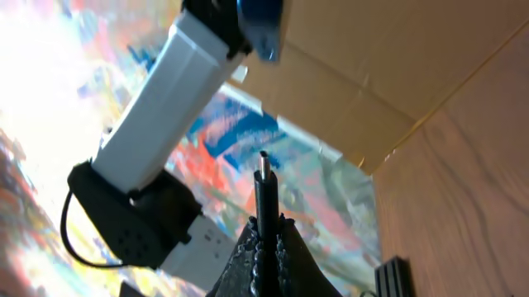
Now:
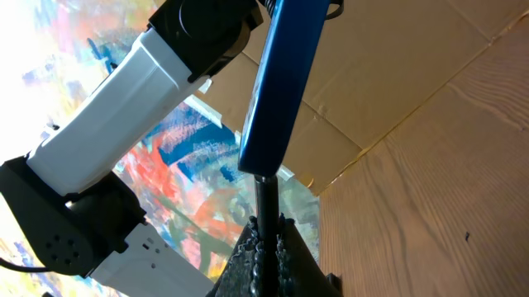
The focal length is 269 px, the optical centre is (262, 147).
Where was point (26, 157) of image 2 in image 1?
[89, 161]
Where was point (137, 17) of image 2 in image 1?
[168, 16]
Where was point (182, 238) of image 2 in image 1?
[235, 227]
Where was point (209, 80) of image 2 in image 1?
[244, 68]
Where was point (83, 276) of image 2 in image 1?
[154, 268]
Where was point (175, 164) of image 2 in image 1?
[221, 156]
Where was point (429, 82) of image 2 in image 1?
[496, 32]
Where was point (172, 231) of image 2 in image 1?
[226, 221]
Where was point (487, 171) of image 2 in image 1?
out of view
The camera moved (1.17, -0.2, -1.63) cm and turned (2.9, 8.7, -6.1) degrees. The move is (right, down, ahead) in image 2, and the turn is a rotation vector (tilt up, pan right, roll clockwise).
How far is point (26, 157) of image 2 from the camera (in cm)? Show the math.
Match in image 1: (89, 161)
Lens distortion: small
Corrected for the turn = (89, 161) rotated by (-2.9, -8.7, 6.1) degrees = (23, 154)
Disparity in x = 23 − 26 = -3 px, too small to triangulate
Estimated depth ≈ 25.3 cm
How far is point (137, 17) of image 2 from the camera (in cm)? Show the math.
Match in image 1: (168, 16)
Lens distortion: small
Corrected for the turn = (168, 16) rotated by (-2.9, -8.7, 6.1) degrees = (137, 13)
Disparity in y = 13 − 17 = -4 px, too small to triangulate
Estimated depth ≈ 77.4 cm
